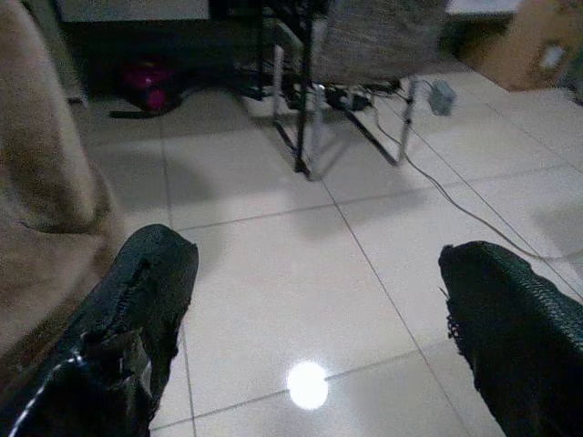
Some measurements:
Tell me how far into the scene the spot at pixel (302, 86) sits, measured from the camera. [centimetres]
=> 116.7
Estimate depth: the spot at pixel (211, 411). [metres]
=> 0.802
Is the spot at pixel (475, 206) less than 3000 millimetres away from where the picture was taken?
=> Yes.
